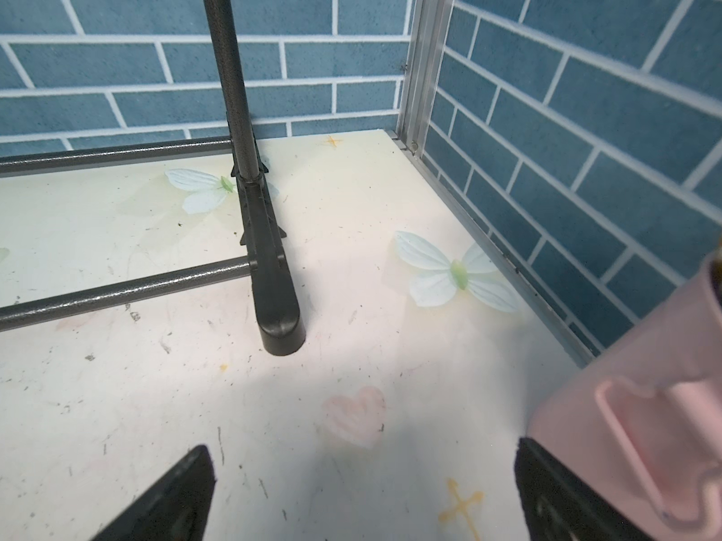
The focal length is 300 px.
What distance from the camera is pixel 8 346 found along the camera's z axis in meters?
0.184

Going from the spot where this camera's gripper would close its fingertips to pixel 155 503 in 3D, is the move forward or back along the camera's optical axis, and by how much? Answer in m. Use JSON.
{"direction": "back", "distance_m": 0.025}

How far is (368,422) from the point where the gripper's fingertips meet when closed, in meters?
0.086

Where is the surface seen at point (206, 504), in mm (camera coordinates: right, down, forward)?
(-47, 66, 89)

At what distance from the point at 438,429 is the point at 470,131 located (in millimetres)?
328

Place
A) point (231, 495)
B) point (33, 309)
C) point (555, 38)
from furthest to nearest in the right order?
point (555, 38) → point (33, 309) → point (231, 495)

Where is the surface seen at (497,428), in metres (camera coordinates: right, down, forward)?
(0.080, 0.087, 0.179)

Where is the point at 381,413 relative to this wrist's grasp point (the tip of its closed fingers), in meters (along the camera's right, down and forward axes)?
(0.013, 0.026, 0.085)

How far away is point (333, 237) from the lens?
27.9 cm

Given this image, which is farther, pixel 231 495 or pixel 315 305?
pixel 315 305

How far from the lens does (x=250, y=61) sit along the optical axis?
0.357 meters

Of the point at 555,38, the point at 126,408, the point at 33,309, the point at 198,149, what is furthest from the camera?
the point at 198,149

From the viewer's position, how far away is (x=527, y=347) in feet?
0.721

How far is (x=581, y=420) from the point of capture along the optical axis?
0.133 meters

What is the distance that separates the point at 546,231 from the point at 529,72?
0.140 m

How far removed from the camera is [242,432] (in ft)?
0.540

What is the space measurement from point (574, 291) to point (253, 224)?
292mm

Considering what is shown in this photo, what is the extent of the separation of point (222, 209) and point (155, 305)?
0.357ft

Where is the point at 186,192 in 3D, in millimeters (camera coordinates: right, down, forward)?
(-173, -71, 301)

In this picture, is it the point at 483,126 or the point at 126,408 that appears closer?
the point at 126,408

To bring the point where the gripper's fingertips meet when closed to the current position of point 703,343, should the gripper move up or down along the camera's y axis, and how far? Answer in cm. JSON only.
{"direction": "up", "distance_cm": 3.3}

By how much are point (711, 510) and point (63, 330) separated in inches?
12.42

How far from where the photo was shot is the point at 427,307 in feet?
0.774

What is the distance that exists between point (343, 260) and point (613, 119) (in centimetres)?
22.8

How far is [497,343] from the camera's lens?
0.721ft

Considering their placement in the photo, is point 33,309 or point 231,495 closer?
point 231,495

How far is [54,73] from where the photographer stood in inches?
11.97
